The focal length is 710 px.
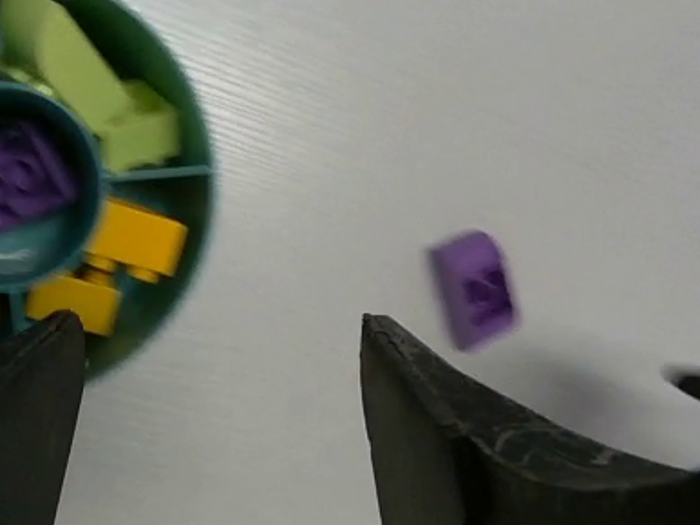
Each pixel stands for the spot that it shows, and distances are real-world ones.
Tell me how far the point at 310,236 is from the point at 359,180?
0.134ft

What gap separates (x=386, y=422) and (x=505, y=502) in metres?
0.055

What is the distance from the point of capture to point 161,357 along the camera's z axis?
0.345 m

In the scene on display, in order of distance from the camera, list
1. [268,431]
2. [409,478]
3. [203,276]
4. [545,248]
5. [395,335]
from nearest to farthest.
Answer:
[409,478]
[395,335]
[203,276]
[268,431]
[545,248]

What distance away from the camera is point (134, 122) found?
256mm

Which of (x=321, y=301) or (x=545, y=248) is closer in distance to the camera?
(x=321, y=301)

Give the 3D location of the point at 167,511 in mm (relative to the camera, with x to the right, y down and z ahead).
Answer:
(-93, 127, 355)

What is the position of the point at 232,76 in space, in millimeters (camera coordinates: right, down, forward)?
(-58, -92, 346)

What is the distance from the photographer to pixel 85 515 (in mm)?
336

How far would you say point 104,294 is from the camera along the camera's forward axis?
0.268 meters

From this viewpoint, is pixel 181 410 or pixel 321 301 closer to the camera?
pixel 181 410

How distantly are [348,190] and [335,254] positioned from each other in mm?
34

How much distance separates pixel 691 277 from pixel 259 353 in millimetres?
307

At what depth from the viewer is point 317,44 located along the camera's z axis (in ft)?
1.196

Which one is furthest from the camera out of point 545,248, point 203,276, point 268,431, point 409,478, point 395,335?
point 545,248

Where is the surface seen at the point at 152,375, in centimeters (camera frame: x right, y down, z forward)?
(-9.8, 5.6, 34.4)

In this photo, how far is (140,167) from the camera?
0.269m

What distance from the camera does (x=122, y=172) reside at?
0.812 ft

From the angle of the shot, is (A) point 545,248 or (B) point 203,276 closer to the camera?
(B) point 203,276

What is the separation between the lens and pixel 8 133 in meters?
0.237

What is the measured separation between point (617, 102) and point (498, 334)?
16.7 centimetres

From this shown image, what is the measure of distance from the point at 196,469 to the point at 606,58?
1.117 ft

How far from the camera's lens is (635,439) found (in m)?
0.499
